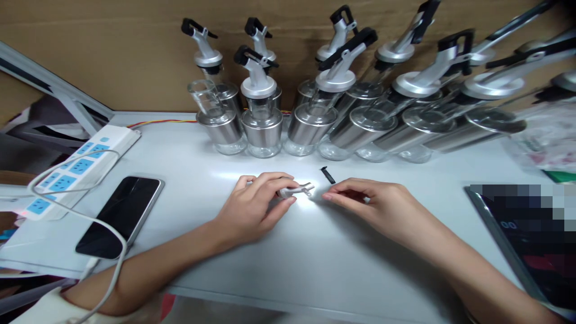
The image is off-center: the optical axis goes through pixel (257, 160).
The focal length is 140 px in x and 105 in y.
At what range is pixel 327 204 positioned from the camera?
218 millimetres

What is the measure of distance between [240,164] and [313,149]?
141 millimetres

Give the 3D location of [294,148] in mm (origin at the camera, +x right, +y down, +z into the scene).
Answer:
(69, -31, 265)

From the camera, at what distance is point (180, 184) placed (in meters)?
0.256

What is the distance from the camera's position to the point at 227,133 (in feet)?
0.716

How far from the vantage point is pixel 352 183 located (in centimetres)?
17.4

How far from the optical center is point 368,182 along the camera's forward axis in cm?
16.7

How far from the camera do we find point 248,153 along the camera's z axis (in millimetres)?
272

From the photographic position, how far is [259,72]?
0.394 feet

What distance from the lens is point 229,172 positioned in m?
0.259

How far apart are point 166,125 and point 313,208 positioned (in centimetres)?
36.7

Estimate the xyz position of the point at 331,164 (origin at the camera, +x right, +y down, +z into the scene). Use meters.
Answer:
(0.131, 0.007, 0.251)

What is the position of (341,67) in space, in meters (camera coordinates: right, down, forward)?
(0.070, -0.103, 0.117)

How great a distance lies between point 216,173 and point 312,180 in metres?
0.171

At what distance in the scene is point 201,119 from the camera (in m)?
0.191
